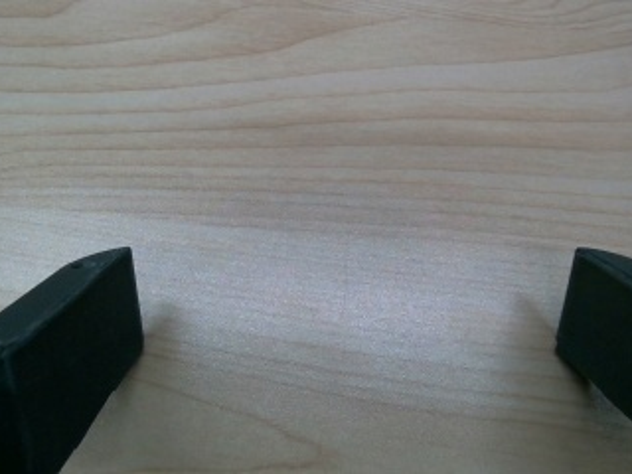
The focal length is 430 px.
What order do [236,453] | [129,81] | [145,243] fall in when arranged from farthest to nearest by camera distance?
[129,81] > [145,243] > [236,453]

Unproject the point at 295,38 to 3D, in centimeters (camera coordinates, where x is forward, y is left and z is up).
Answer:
(14.2, 0.7, 6.6)

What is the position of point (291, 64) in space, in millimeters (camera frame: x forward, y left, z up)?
(136, 8, 55)

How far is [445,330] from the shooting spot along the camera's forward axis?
0.324 feet

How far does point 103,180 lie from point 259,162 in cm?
4.3

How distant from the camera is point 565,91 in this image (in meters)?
0.132

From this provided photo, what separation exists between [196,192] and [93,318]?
0.053 metres

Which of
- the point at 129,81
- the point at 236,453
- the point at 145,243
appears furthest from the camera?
the point at 129,81

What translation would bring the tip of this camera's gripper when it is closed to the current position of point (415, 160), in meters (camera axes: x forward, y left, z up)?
(0.007, -0.020, 0.028)

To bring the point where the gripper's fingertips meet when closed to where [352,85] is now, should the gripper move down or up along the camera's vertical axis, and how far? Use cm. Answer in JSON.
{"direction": "up", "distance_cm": 5.3}

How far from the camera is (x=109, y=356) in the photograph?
2.85 inches

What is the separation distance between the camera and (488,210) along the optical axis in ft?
0.370

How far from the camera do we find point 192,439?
8.8 centimetres

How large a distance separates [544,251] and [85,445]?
0.371ft

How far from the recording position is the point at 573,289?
0.264ft

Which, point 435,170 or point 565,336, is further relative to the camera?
point 435,170

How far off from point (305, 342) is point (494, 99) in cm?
9.3

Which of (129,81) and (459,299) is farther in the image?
(129,81)

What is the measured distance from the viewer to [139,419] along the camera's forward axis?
3.54 inches

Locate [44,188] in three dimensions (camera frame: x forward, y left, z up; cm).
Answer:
(11.5, 7.3, 1.3)

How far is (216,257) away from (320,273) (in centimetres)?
2.6

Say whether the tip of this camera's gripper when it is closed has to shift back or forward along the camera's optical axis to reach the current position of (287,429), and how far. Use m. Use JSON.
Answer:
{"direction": "back", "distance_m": 0.023}

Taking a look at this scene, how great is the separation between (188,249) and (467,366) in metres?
0.071

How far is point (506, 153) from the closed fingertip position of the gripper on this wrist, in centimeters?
5.5

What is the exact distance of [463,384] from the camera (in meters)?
0.093

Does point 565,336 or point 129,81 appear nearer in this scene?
point 565,336

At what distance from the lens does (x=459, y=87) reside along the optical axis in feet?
0.433
